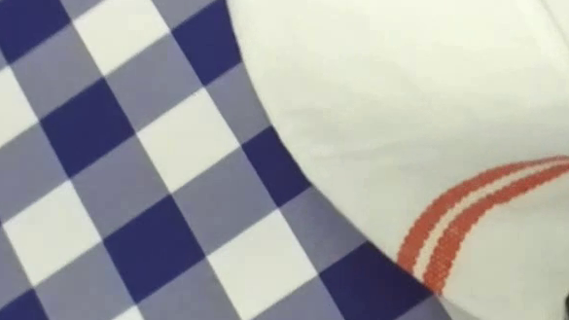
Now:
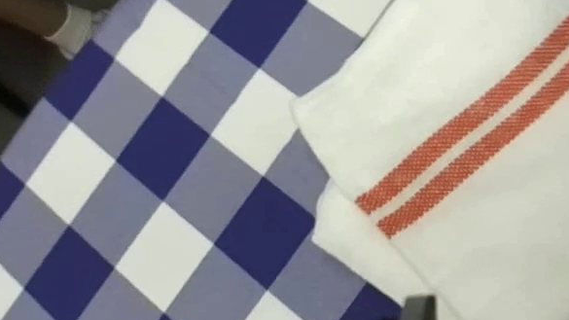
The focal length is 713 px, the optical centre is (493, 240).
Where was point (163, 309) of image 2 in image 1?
[105, 74]
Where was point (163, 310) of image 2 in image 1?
[105, 75]
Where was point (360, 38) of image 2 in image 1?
out of view
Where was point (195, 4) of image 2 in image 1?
out of view
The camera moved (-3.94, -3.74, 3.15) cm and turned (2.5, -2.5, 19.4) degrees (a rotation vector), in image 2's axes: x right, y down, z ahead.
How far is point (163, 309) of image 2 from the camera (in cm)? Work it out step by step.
Same point in image 1: (105, 74)
Lens distortion: small
Without the rotation = (105, 74) rotated by (-2.5, 2.5, -19.4) degrees = (119, 238)
Shift in y = 238 − 309 = -71 px
Pixels from centre = 238 − 240 = -2 px
Depth = (focal length × move down − pixels from centre × move ahead) ÷ shift = (713 × (-3.74) − (-2) × 3.15) ÷ (-71) = (-2666.62 − (-6.3)) ÷ (-71) = -2660.32 ÷ (-71) = 37.5 cm
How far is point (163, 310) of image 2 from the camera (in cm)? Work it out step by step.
Same point in image 1: (105, 75)
Lens distortion: small
Without the rotation = (105, 75) rotated by (-2.5, 2.5, -19.4) degrees = (119, 239)
Shift in y = 239 − 310 = -71 px
Pixels from centre = 239 − 240 = -1 px
Depth = (focal length × move down − pixels from centre × move ahead) ÷ shift = (713 × (-3.74) − (-1) × 3.15) ÷ (-71) = (-2666.62 − (-3.15)) ÷ (-71) = -2663.47 ÷ (-71) = 37.5 cm
